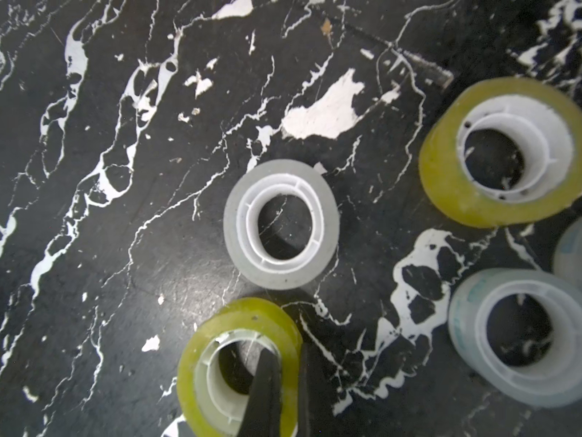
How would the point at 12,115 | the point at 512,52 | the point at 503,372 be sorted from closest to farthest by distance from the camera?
the point at 503,372, the point at 512,52, the point at 12,115

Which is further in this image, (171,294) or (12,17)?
(12,17)

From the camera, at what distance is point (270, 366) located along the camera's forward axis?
8.1cm

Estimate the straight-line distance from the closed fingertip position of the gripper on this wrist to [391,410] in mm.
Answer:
46

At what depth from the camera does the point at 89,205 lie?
128mm

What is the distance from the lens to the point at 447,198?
3.68 inches

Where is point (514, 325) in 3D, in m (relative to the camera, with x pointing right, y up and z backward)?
(0.087, -0.039, -0.096)

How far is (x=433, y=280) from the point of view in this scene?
0.10 meters

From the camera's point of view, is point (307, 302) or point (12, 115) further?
point (12, 115)

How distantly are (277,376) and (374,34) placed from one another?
142 millimetres

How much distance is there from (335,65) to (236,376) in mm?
142

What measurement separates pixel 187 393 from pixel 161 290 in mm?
45

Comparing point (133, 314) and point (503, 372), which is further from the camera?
point (133, 314)

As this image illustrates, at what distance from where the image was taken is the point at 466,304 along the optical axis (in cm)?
9.1

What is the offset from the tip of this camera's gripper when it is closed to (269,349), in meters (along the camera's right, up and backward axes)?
(-0.007, 0.006, 0.003)

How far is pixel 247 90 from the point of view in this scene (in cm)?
12.4

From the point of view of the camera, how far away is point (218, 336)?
94 mm

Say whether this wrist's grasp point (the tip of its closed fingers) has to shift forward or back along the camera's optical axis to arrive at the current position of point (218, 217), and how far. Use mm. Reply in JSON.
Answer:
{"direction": "forward", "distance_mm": 23}

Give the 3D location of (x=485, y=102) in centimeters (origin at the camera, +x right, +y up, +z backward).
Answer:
(7.1, 3.9, -9.1)

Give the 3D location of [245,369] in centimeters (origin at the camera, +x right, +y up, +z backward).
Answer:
(-2.0, -6.2, -10.7)

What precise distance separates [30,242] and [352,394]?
180 mm

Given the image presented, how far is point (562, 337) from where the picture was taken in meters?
0.09

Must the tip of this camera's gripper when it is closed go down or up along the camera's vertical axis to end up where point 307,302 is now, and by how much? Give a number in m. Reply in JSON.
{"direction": "up", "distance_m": 0.017}

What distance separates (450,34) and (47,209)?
0.22 meters

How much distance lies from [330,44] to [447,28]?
0.174ft

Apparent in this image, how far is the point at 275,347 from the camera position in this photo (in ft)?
0.30

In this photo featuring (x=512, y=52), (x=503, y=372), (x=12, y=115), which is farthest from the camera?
(x=12, y=115)
